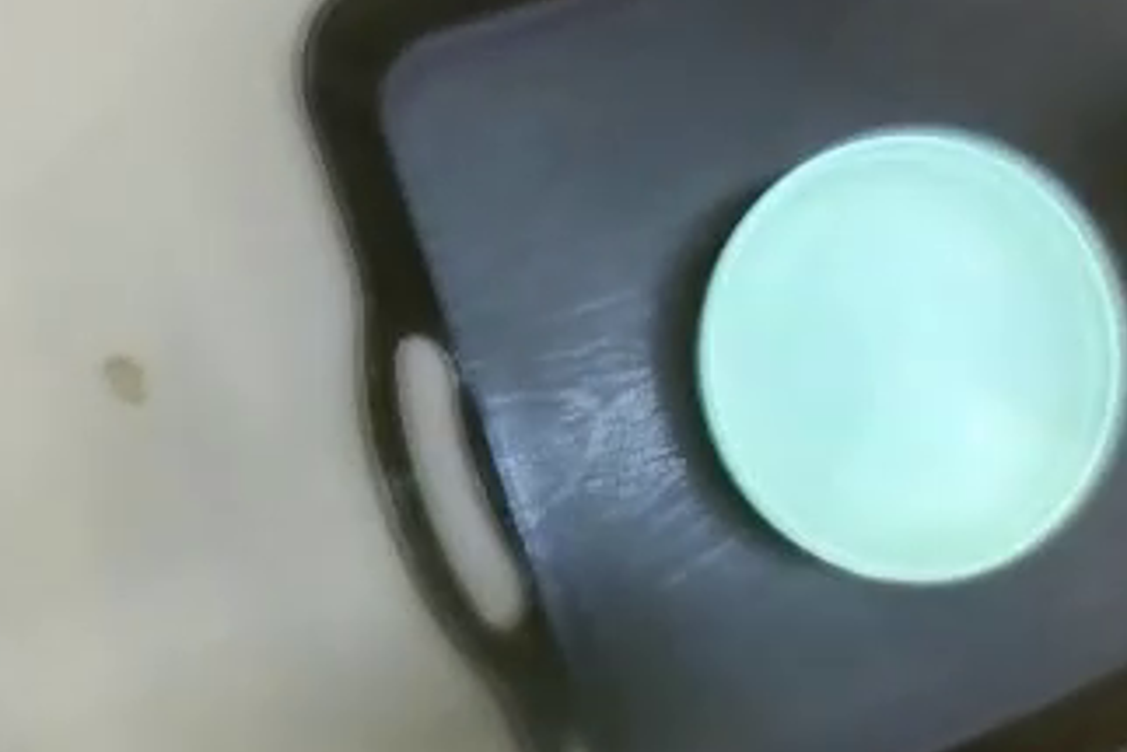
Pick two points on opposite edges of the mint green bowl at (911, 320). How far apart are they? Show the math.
Physical size ≈ 13.7 cm
Edge pixels: (915, 131), (915, 582)
Size in pixels = 582 − 131 = 451 px
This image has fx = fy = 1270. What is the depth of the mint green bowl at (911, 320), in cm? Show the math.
Distance = focal length × physical size / size in pixels = 1270 × 13.7 / 451 = 38.6 cm
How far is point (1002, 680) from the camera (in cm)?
38.5
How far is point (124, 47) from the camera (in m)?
0.339
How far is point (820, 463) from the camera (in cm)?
36.4
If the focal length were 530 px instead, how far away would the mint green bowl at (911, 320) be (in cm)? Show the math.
Distance = focal length × physical size / size in pixels = 530 × 13.7 / 451 = 16.1 cm
